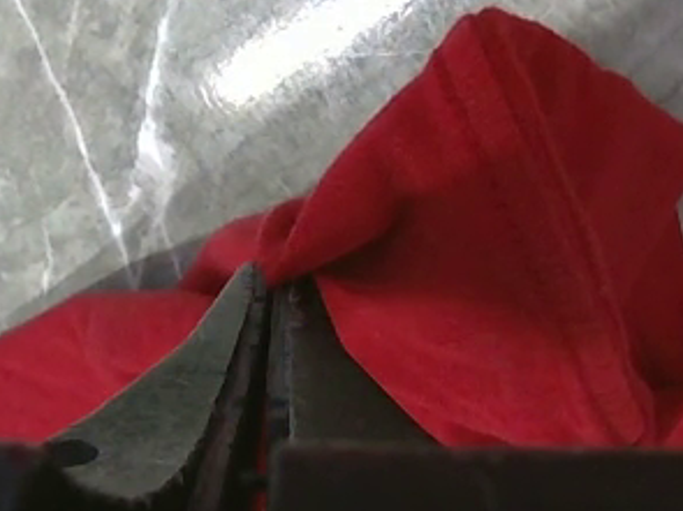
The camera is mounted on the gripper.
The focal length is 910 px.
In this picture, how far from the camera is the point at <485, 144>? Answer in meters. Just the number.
0.160
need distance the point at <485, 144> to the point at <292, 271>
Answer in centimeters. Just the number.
4.5
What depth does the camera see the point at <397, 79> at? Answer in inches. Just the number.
8.3
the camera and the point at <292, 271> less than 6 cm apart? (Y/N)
N
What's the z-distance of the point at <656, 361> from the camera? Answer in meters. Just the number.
0.193
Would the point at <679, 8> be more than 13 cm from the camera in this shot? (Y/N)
Y
